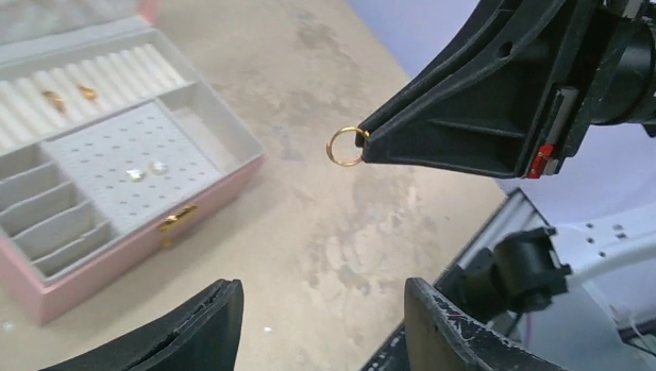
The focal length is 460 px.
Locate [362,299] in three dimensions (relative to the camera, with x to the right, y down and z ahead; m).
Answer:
(0.040, 0.133, 0.525)

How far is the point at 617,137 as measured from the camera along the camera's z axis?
0.69 meters

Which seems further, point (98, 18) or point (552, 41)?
point (98, 18)

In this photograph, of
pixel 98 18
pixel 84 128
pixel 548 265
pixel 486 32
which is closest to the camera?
pixel 486 32

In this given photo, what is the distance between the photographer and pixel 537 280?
19.07 inches

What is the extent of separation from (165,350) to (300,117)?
1.836 feet

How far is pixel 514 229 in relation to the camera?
74.9cm

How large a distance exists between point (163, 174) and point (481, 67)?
282 millimetres

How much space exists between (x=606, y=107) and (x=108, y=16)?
420mm

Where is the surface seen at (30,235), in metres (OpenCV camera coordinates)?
(-0.203, 0.034, 0.316)

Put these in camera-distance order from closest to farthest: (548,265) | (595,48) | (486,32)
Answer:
1. (595,48)
2. (486,32)
3. (548,265)

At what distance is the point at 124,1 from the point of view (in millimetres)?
441

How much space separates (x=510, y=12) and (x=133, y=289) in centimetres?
36.4

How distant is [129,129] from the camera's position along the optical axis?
1.314ft

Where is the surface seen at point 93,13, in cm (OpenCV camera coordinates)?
(-20.8, -15.2, 42.0)

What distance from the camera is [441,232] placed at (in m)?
0.66

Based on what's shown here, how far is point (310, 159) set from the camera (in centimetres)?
59.8

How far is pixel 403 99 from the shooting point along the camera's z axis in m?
0.23

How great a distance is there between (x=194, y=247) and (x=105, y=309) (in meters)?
0.10

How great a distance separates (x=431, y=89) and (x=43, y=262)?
273mm

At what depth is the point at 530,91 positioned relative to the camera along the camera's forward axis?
0.21 metres

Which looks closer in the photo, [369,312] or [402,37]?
[369,312]

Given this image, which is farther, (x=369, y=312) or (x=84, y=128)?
(x=369, y=312)
